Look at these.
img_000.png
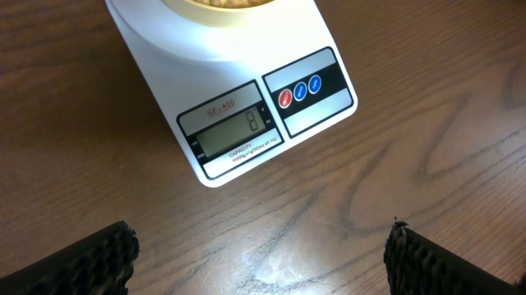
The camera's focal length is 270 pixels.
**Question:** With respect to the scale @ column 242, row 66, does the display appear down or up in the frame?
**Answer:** down

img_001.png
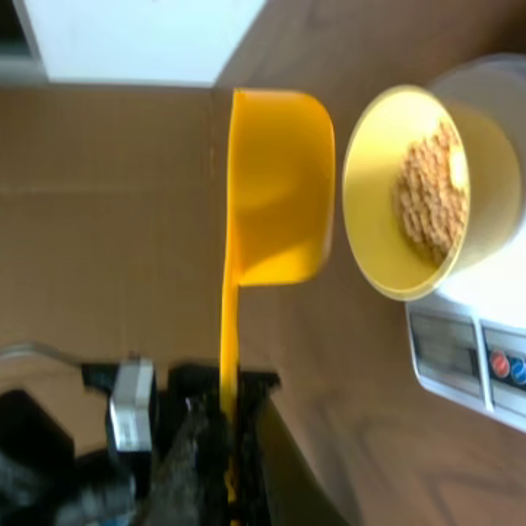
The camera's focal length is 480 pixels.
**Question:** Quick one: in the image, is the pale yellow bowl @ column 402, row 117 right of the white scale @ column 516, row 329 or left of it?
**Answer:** left

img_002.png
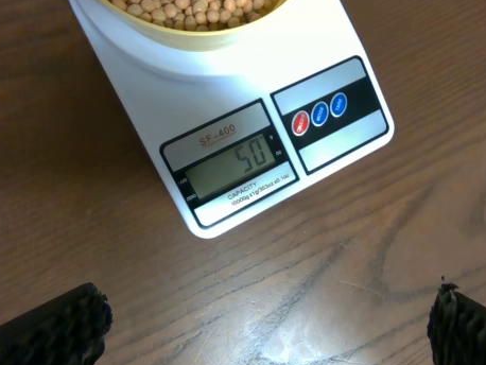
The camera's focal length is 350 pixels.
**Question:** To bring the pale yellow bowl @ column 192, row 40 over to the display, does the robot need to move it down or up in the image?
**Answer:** down

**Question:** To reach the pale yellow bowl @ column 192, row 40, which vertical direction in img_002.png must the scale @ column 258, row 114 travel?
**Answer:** up

